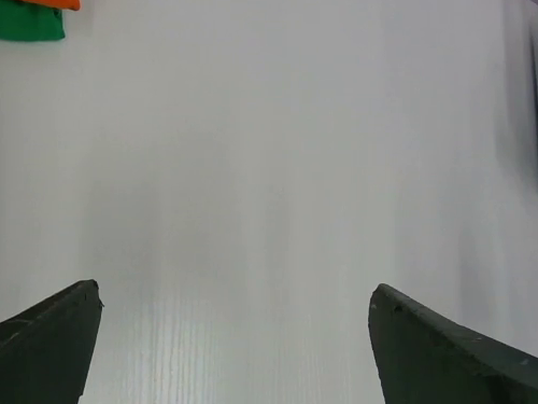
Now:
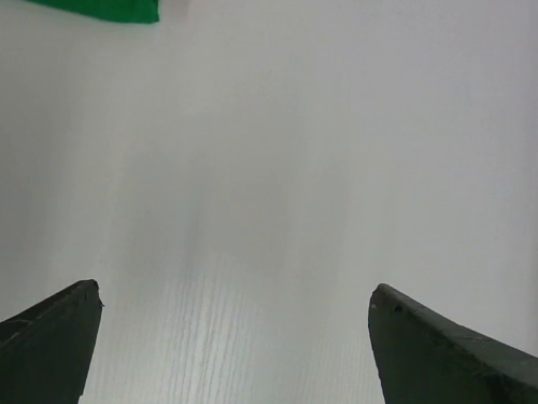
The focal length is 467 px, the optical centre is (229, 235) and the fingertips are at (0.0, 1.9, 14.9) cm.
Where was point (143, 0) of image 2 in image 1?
[46, 18]
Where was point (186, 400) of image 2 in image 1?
[139, 397]
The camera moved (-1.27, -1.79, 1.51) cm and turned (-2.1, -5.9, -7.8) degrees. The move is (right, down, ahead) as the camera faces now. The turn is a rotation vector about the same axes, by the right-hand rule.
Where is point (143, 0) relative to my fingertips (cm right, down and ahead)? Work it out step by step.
In image 1: (46, 18)
Lens distortion: small
Without the rotation = (46, 18) rotated by (2.1, 5.9, 7.8) degrees = (128, -15)
Parallax in x = 128 - 143 = -15 px
Pixels from centre = 128 - 229 = -101 px
Depth = (focal length · move right - pixels from centre · move ahead) / parallax = (467 · (-1.27) - (-101) · 1.51) / (-15) = (-593.09 - (-152.51)) / (-15) = -440.58 / (-15) = 29.4 cm
Right of the camera ≈ -5.4 cm
Down from the camera ≈ -15.0 cm
From the fingertips = (right, down, depth) - fingertips = (-5.4, -15.0, 29.4) - (0.0, 1.9, 14.9) = (-5.4, -16.9, 14.5) cm
Between the fingers? no
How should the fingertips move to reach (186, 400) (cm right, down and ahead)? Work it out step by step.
In image 1: (139, 397)
Lens distortion: small
Without the rotation = (139, 397) rotated by (2.1, 5.9, 7.8) degrees = (169, 366)
Parallax in y = 366 - 400 = -34 px
Pixels from centre = 366 - 235 = 131 px
Depth = (focal length · move down - pixels from centre · move ahead) / parallax = (467 · (-1.79) - 131 · 1.51) / (-34) = (-835.93 - 197.81) / (-34) = -1033.74 / (-34) = 30.4 cm
Right of the camera = (x - centre x) · depth / focal length = (186 - 229) · 30.4 / 467 = -2.8 cm
Down from the camera = (y - centre y) · depth / focal length = (400 - 235) · 30.4 / 467 = 10.7 cm
From the fingertips = (right, down, depth) - fingertips = (-2.8, 10.7, 30.4) - (0.0, 1.9, 14.9) = (-2.8, 8.8, 15.5) cm
Between the fingers? no
